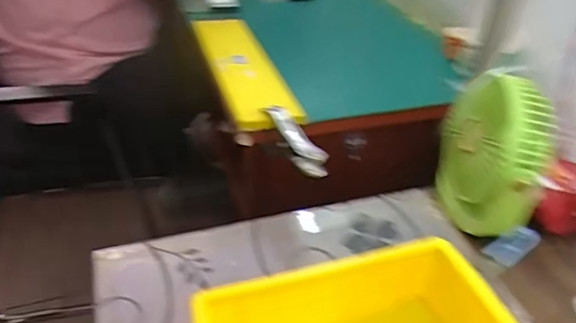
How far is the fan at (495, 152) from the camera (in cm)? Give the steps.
Edge pixels: (495, 69), (495, 236)
Physical span ≈ 19.3 cm
Span in the image = 236 − 69 = 167 px
Focal length ≈ 480 px
Distance = focal length × physical span ÷ span in the image = 480 × 19.3 ÷ 167 = 55.5 cm
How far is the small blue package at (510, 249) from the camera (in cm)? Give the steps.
Edge pixels: (492, 260), (534, 230)
Physical span ≈ 6.0 cm
Span in the image = √((534 − 492)² + (260 − 230)²) = 52 px
Distance = focal length × physical span ÷ span in the image = 480 × 6.0 ÷ 52 = 55.4 cm
